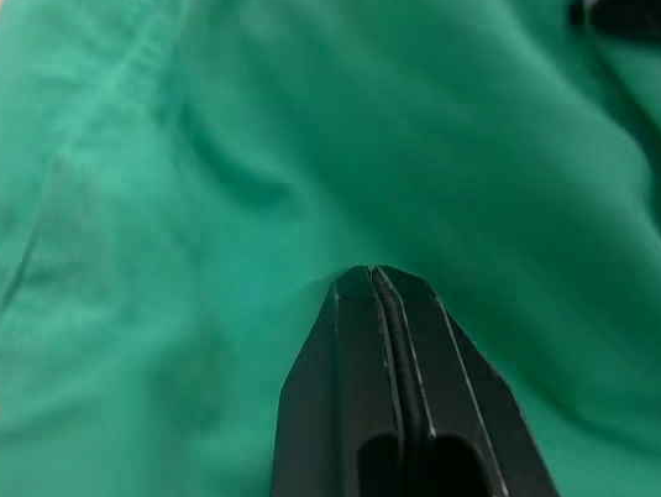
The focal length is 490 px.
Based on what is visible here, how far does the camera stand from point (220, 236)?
0.317 ft

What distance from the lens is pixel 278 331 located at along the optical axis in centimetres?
8.9

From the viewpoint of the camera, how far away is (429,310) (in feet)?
0.242

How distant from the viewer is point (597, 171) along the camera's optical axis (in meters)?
0.078

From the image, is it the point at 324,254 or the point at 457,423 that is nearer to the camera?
the point at 457,423

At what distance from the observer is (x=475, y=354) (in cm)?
6.8

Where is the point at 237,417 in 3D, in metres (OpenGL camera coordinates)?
(-0.015, -0.027, -0.079)

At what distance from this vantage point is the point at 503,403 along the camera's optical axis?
6.3 centimetres

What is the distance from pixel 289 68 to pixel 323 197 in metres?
0.029

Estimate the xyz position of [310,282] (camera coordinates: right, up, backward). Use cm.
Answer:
(-0.4, -0.6, -9.3)

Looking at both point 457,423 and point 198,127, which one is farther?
point 198,127

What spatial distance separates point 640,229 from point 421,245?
0.116 feet

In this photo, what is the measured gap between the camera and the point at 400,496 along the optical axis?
0.059 meters

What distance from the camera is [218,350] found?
0.086m

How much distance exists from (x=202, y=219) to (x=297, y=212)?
0.75 inches

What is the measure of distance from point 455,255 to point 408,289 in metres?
0.016

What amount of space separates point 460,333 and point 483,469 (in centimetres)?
2.1

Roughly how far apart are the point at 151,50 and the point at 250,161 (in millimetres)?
38

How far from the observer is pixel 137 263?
8.8cm

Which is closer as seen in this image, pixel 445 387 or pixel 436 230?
pixel 445 387

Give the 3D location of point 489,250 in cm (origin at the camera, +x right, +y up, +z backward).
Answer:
(2.8, 0.0, -8.7)
